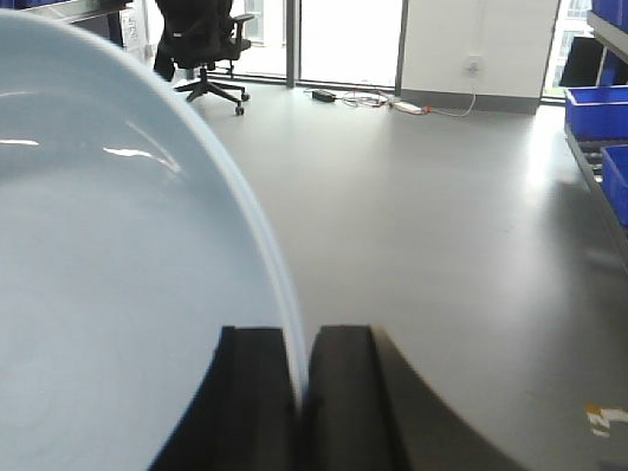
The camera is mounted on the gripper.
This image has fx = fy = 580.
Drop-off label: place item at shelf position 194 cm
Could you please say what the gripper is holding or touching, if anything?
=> The gripper appears to be holding a pale, smooth object with a curved rim, which looks like a plate or shallow dish.
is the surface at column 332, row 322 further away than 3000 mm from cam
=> No.
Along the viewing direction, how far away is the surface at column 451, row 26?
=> Around 4009 mm.
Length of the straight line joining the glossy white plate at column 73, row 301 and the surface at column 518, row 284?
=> Around 2080 mm.
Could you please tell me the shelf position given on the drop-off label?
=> The label gives the shelf position as 194 cm.
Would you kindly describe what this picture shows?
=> A large, pale, smooth round object fills the left side of the view in front of dark gripper fingers, with a grey floor, an office chair, windows and blue bins in the background.
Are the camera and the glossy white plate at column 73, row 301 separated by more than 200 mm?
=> No.
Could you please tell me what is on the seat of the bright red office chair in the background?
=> The office chair in the background is actually black rather than bright red.
